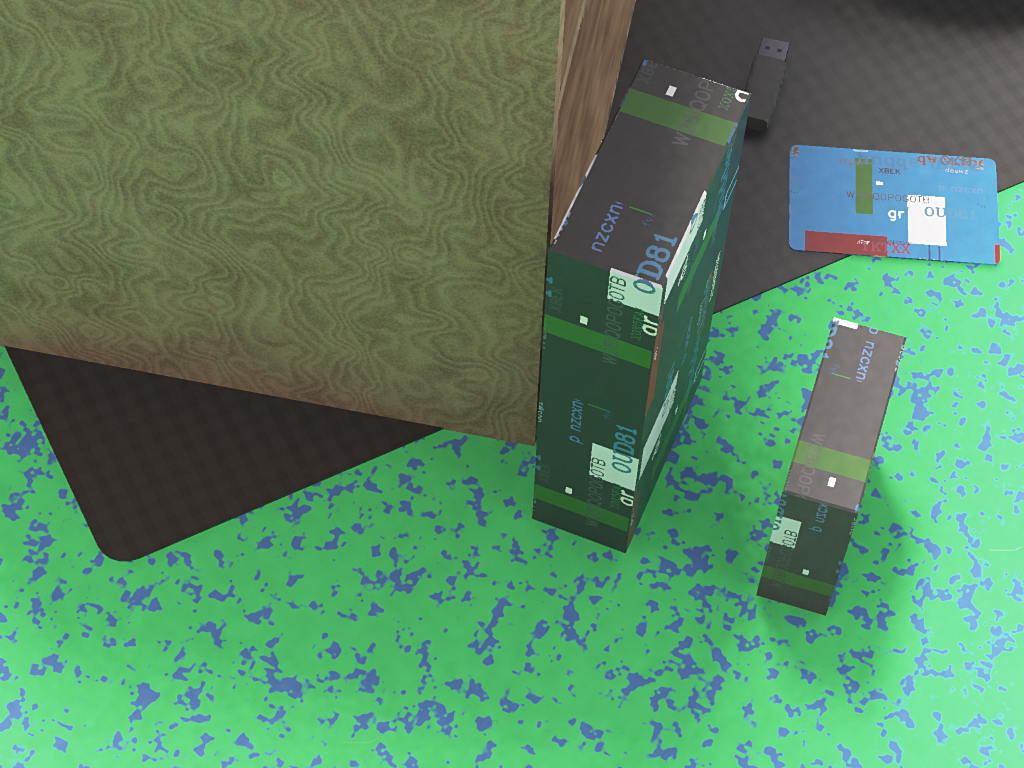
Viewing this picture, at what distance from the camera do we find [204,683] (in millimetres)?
804

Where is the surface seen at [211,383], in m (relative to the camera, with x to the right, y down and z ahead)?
(-0.117, 0.000, 0.869)

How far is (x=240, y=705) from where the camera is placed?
0.80m

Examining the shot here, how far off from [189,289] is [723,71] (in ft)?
0.89

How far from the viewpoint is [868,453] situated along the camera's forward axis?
768mm

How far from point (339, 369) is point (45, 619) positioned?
14.2 cm

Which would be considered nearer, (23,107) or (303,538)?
(23,107)

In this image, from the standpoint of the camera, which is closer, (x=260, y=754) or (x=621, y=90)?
(x=260, y=754)

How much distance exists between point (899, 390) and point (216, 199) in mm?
285

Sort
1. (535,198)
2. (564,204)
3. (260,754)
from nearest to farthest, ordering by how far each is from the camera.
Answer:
1. (535,198)
2. (260,754)
3. (564,204)

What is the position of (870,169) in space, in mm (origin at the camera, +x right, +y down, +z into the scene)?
(149, -89, 931)

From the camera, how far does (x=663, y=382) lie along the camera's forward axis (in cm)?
76.5

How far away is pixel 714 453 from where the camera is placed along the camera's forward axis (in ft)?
2.82

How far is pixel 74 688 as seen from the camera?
0.80m

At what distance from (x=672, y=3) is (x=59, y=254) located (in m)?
0.31

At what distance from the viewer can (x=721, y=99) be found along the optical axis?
28.51 inches

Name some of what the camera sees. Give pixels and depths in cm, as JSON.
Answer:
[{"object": "box", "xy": [633, 300], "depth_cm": 69.6}]

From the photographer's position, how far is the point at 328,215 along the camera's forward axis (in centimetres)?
75.8
